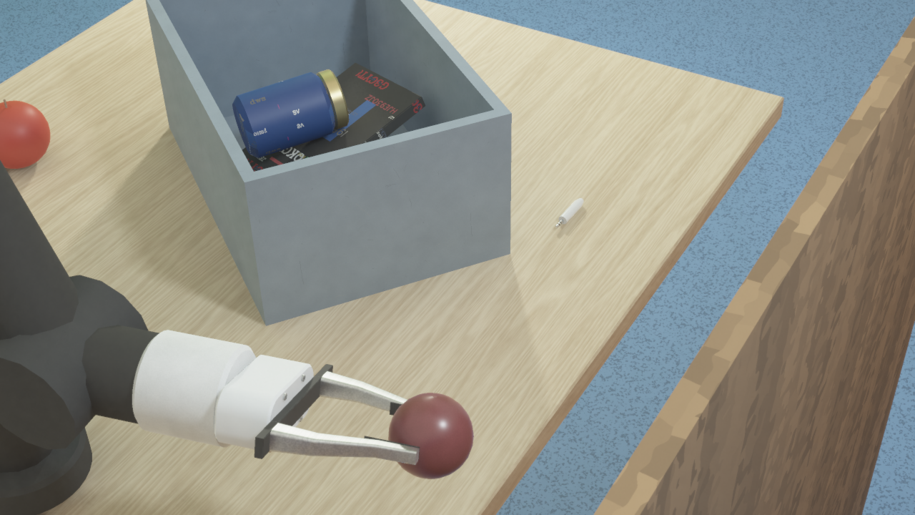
Find the distance between the ball at <433, 434> and the camera. Answer: 0.84 metres.
Find the distance between the plug at <570, 212> and the camera. Answer: 1.37 metres.
Find the distance between the jar at <290, 112> and the camera. Answer: 1.30 metres.
Find the distance between pixel <176, 260> and the camera. Answer: 1.34 metres.
Find the distance between pixel <570, 194> and the camera. Answer: 1.41 metres.
